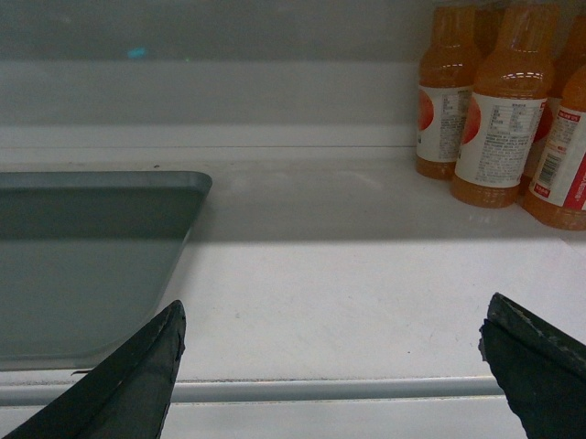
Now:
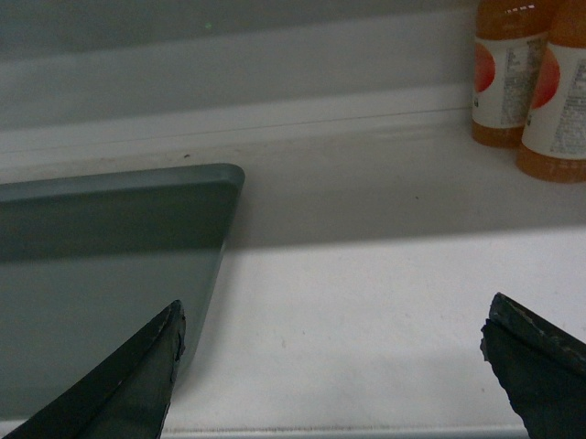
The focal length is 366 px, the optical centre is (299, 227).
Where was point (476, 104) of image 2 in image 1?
[419, 141]
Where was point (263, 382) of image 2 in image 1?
[216, 345]
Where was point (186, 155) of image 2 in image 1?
[156, 166]
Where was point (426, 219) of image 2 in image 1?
[372, 228]
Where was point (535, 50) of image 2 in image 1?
[464, 99]
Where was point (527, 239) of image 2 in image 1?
[455, 246]
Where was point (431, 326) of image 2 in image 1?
[370, 306]
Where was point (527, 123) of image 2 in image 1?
[458, 156]
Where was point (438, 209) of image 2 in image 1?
[382, 221]
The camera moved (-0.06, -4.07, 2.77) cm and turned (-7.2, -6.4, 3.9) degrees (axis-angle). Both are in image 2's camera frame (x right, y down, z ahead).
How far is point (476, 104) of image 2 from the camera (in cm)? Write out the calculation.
Match in image 1: (419, 141)
Lens distortion: small
Corrected for the turn = (419, 141) rotated by (7.2, 6.4, -3.9) degrees = (464, 75)
Shift in y = 75 − 104 = -29 px
Pixels from centre = 75 − 227 = -152 px
Depth = (focal length × move down − pixels from centre × move ahead) / shift = (366 × (-4.07) − (-152) × 2.77) / (-29) = (-1489.62 − (-421.04)) / (-29) = -1068.58 / (-29) = 36.8 cm
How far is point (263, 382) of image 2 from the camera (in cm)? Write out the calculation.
Match in image 1: (216, 345)
Lens distortion: small
Corrected for the turn = (216, 345) rotated by (7.2, 6.4, -3.9) degrees = (266, 298)
Shift in y = 298 − 382 = -84 px
Pixels from centre = 298 − 227 = 71 px
Depth = (focal length × move down − pixels from centre × move ahead) / shift = (366 × (-4.07) − 71 × 2.77) / (-84) = (-1489.62 − 196.67) / (-84) = -1686.29 / (-84) = 20.1 cm
